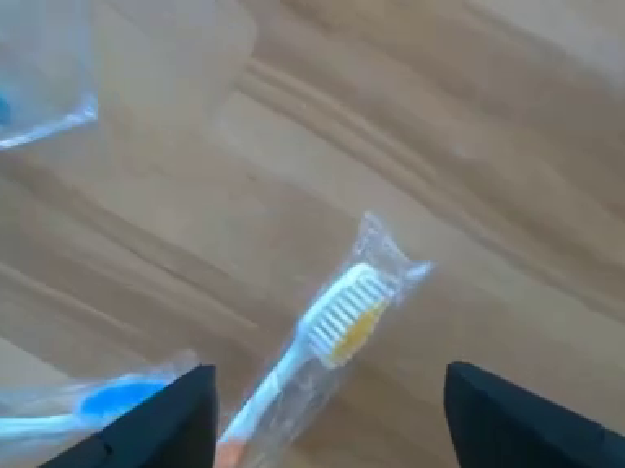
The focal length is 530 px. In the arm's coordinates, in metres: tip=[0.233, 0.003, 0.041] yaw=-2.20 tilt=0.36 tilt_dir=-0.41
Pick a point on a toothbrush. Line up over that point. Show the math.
Toothbrush: at (342, 316)
Spot straight below the gripper: (339, 352)
Gap right in the image ~ 0.001 m
Gap up in the image ~ 0.011 m
Image right, in the arm's axes = (cos(yaw), sin(yaw)) = (cos(-2.20), sin(-2.20)) = (-0.589, -0.808)
Image up, in the arm's axes = (-sin(yaw), cos(yaw)) = (0.808, -0.589)
Move = gap right * image right + gap up * image up = 0.001 * (-0.589, -0.808) + 0.011 * (0.808, -0.589) = (0.008, -0.007) m
New position = tip + move = (0.233, 0.003) + (0.008, -0.007) = (0.241, -0.004) m
Distance to move = sqrt(0.008**2 + (-0.007)**2) = 0.011 m
Lined up already (within 0.02 m)? 0.011 < 0.02, so yes
